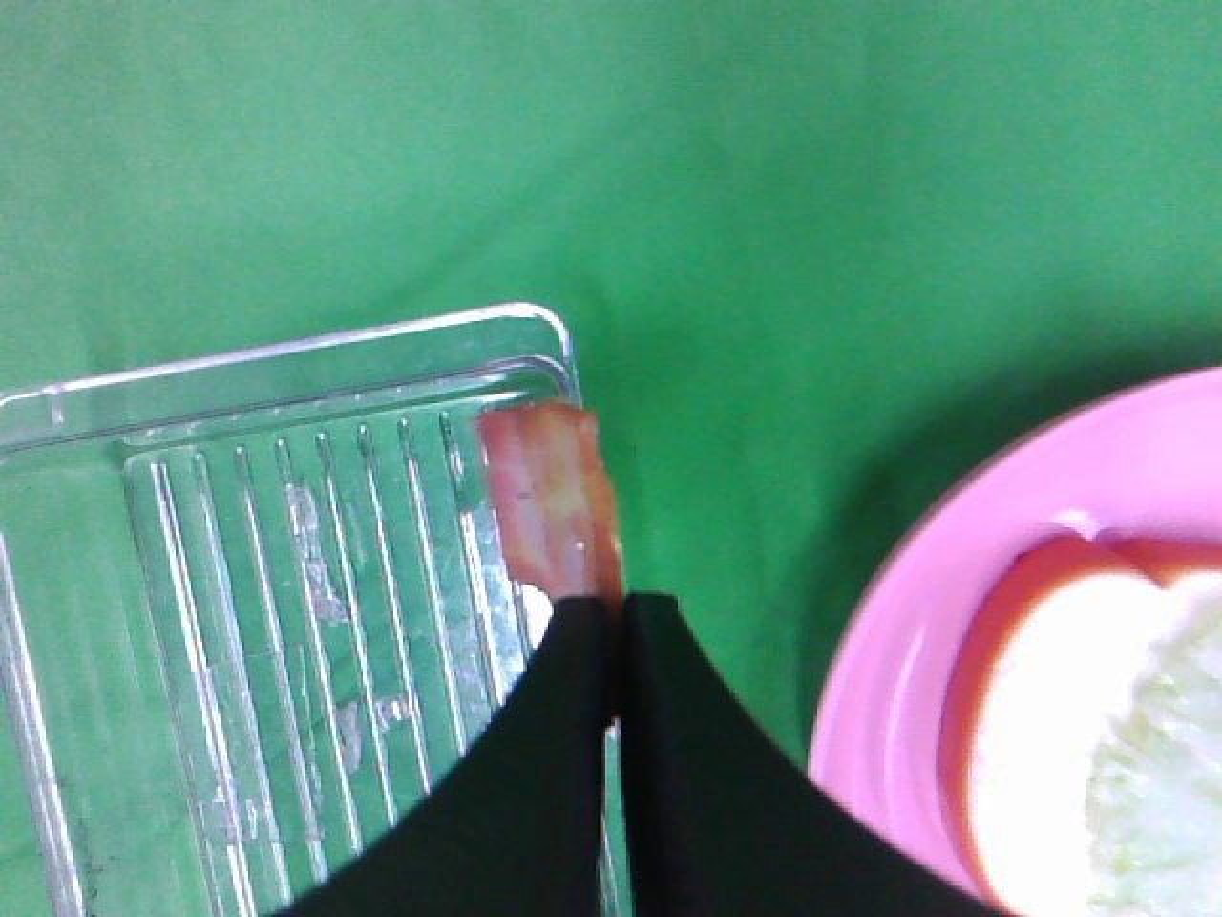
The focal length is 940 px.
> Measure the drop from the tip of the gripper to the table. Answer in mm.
123 mm
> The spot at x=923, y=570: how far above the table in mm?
19 mm
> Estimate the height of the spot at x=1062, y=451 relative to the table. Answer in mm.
24 mm
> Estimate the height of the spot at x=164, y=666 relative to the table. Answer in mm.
0 mm
